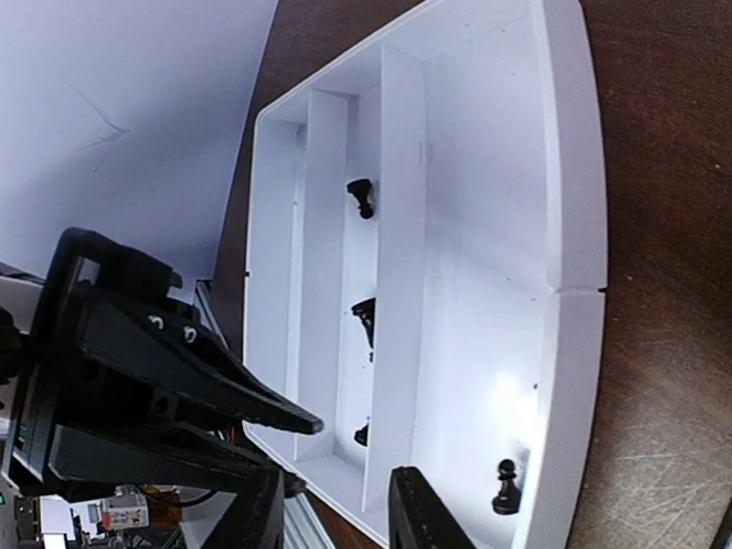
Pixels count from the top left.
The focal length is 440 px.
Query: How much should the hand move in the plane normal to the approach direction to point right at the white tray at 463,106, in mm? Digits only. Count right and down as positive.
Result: (68, -74)
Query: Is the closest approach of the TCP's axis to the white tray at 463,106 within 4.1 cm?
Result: No.
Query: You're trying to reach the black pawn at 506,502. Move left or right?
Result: right
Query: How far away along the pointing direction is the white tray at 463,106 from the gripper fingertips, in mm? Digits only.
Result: 160
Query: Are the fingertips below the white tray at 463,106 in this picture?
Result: Yes.
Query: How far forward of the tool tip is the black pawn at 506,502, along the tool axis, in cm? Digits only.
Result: 4.0
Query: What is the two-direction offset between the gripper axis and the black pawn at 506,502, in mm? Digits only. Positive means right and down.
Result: (75, 75)
